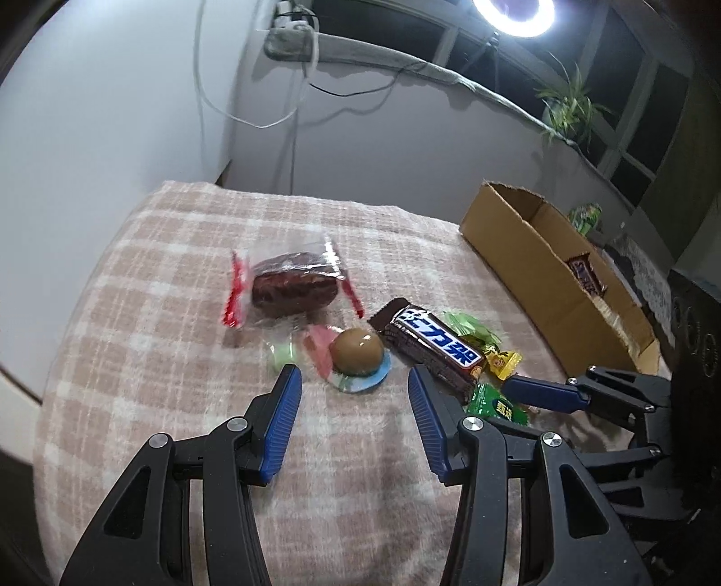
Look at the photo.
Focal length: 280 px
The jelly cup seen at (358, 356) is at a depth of 14.2 centimetres.
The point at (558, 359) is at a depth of 19.5 centimetres.
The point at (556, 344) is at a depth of 19.4 centimetres.
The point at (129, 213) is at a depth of 18.8 centimetres.
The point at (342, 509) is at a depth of 9.6 centimetres.
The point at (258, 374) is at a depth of 13.1 centimetres.
